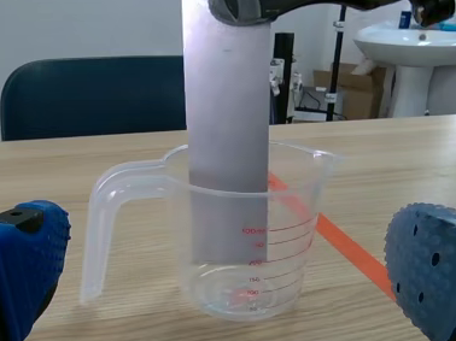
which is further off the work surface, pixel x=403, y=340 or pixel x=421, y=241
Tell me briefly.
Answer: Pixel x=421, y=241 is higher.
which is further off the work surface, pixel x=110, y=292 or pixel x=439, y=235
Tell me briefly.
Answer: It's pixel x=439, y=235.
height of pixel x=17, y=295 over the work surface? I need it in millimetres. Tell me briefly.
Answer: Its height is 113 millimetres.
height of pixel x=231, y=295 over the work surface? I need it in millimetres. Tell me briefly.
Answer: Its height is 25 millimetres.
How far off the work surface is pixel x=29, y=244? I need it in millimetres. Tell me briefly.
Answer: Its height is 122 millimetres.
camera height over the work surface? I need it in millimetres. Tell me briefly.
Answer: It's 171 millimetres up.
